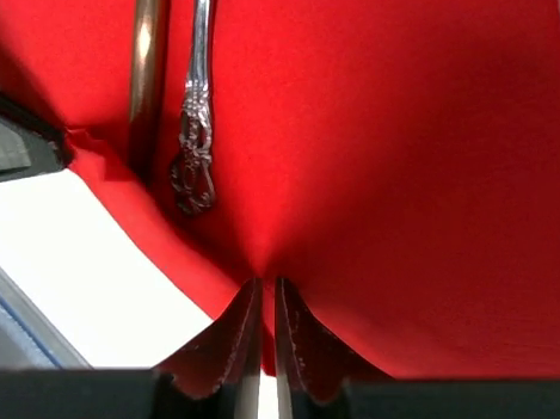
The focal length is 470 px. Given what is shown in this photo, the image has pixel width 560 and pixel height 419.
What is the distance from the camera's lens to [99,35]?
150 millimetres

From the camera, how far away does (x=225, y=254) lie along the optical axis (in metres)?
0.160

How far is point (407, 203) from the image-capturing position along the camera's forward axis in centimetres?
11.1

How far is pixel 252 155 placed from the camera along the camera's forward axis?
5.22 inches

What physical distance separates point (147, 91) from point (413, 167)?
8.3 centimetres

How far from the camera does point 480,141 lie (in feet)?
0.311

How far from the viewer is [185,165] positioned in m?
0.149

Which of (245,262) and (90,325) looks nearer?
(245,262)

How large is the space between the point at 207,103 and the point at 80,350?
10.86 inches

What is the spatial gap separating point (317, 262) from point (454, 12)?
0.243ft

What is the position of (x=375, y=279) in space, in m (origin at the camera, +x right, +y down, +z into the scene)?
(0.026, 0.019, 0.127)

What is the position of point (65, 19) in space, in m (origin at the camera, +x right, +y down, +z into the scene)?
(-0.072, -0.063, 0.157)

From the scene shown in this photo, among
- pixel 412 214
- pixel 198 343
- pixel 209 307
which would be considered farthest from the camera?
pixel 209 307

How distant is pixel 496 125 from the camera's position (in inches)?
3.62

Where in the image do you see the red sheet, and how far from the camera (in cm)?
(402,158), 10.6 cm

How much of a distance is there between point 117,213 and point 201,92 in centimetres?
7.1

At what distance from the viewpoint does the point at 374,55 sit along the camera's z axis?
3.93 inches

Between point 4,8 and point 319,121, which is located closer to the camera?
point 319,121
